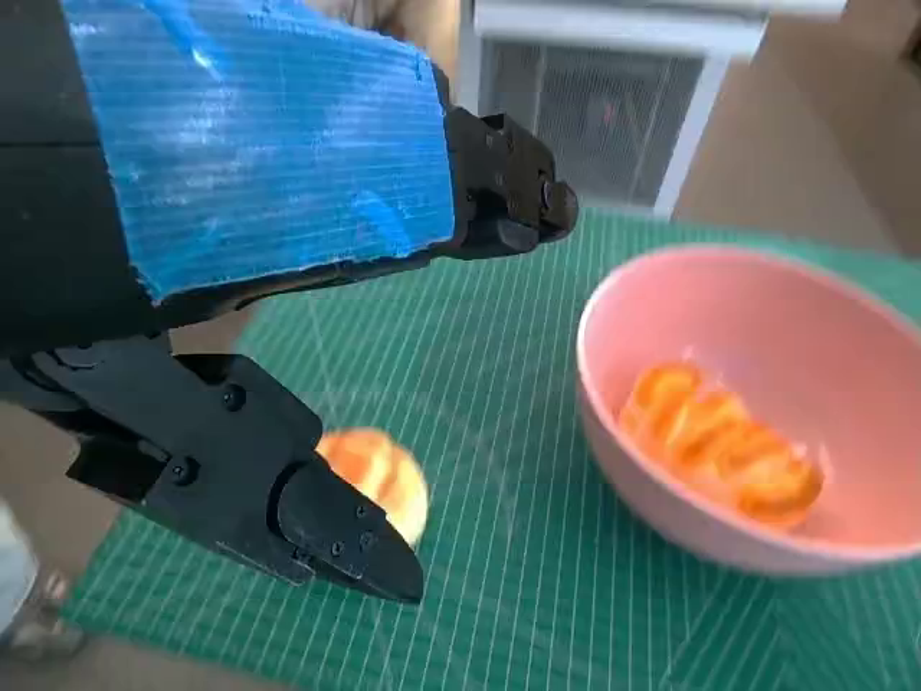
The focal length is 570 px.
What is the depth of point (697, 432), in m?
0.305
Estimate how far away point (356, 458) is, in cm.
28.9
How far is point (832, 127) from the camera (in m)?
2.194
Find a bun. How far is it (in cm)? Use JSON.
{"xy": [377, 481], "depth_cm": 28.9}
